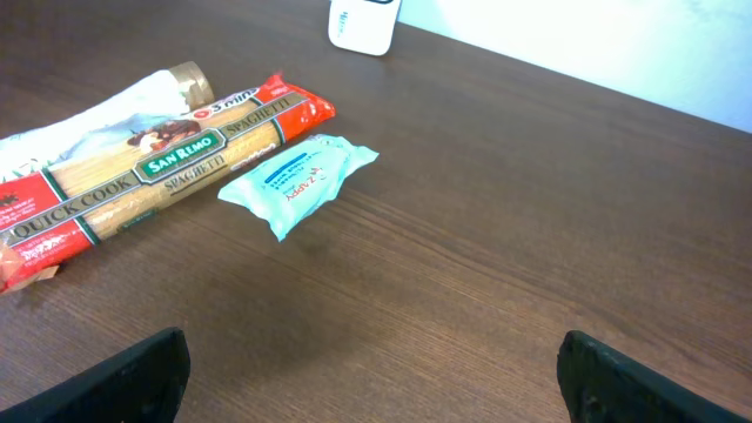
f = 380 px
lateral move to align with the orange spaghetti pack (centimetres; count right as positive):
-22.8
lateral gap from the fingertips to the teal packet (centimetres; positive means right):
-6.8
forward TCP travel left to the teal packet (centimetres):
23.3
